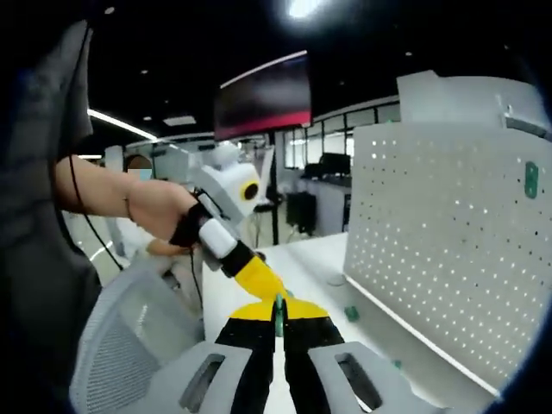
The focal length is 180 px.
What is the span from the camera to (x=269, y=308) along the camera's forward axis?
0.094 m

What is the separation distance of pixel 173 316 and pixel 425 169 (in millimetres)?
486

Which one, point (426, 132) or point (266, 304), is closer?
point (266, 304)

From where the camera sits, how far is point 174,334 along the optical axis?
219mm

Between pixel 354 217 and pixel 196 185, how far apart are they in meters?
0.340

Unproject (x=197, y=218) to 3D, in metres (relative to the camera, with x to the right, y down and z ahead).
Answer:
(-0.081, 0.005, 0.168)

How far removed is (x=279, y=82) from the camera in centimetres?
61.3

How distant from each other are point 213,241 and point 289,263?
415mm

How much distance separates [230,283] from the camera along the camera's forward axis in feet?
1.422

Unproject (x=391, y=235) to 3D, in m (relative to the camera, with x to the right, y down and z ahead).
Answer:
(0.212, 0.042, 0.299)

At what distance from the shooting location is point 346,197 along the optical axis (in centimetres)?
217.0

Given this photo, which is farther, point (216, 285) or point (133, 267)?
point (216, 285)

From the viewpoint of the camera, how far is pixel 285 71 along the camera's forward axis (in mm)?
584

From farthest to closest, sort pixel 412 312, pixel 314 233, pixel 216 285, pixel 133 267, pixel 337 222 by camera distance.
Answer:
1. pixel 314 233
2. pixel 337 222
3. pixel 216 285
4. pixel 412 312
5. pixel 133 267

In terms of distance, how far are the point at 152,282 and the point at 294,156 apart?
231.67 inches

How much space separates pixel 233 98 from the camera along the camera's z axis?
2.560 feet

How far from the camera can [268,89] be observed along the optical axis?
0.652 metres

